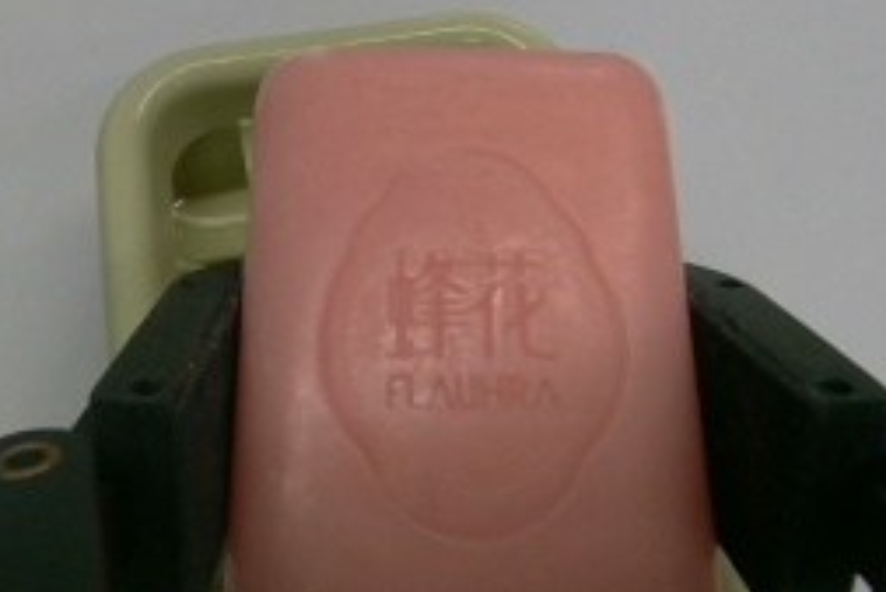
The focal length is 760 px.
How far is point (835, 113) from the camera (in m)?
0.17
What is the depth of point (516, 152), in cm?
8.2
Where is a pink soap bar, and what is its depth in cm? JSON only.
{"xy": [471, 544], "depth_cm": 7.1}
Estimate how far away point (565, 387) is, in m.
0.07
